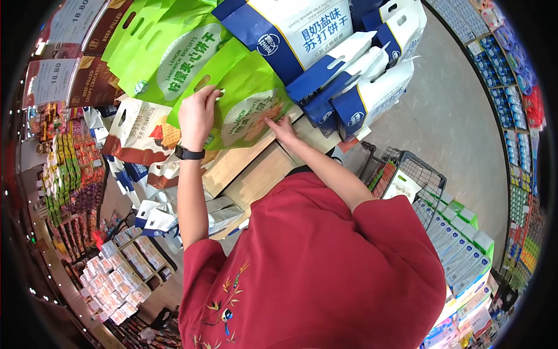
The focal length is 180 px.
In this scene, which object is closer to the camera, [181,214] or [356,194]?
[181,214]

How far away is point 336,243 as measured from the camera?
26.2cm

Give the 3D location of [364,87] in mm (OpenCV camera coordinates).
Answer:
(201, -196, 346)

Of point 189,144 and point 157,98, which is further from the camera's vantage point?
point 157,98

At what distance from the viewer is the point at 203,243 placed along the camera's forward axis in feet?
1.121

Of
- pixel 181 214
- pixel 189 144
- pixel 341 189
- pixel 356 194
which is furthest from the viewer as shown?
pixel 341 189

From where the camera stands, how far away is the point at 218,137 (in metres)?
0.459

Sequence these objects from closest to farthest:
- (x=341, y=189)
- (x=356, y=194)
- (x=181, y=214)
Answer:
(x=181, y=214) → (x=356, y=194) → (x=341, y=189)

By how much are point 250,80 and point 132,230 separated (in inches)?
133.24

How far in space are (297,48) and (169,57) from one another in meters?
0.296

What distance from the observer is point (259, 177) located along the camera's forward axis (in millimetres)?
894

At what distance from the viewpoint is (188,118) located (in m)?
0.309

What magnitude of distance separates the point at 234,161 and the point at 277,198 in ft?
1.243

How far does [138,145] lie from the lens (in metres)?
0.477

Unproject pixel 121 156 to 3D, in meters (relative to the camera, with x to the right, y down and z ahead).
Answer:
(-0.548, -0.057, 0.453)

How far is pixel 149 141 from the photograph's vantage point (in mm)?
496

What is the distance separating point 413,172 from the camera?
0.941 metres

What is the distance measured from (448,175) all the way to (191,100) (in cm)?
214.2

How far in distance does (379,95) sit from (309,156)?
27.1 centimetres

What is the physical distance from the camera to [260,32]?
10.89 inches

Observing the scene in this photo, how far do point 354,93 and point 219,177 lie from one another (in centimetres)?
65.7

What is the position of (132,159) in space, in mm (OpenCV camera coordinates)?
(-524, -48, 494)
